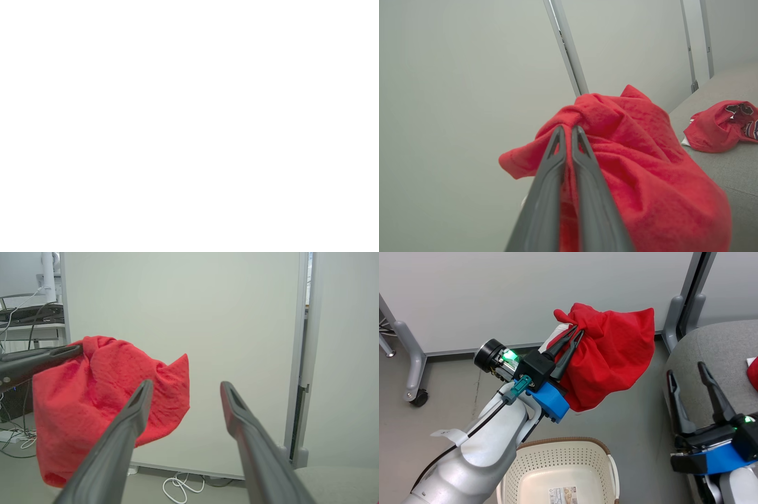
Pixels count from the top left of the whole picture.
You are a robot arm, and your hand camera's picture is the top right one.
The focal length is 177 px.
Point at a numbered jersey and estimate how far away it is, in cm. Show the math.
Location: (725, 126)
Edge pixels: (718, 102), (729, 149)
Span in the image = sqrt((729 - 718)**2 + (149 - 102)**2) = 48 px
True span ~ 11.3 cm
Distance = focal length * true span / span in the image = 177 * 11.3 / 48 = 41.7 cm
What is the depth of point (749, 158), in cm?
37.3
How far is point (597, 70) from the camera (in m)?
0.82
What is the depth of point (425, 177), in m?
0.48
